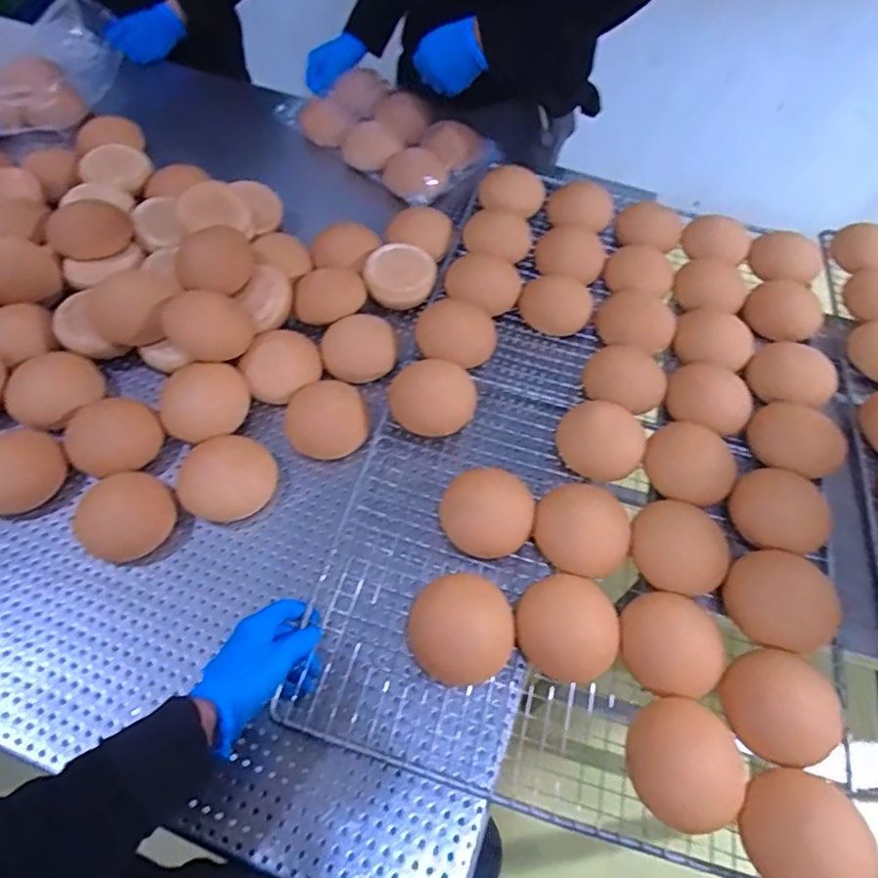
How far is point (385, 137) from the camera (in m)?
0.984
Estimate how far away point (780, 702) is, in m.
0.512
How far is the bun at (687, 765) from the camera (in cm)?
51.2
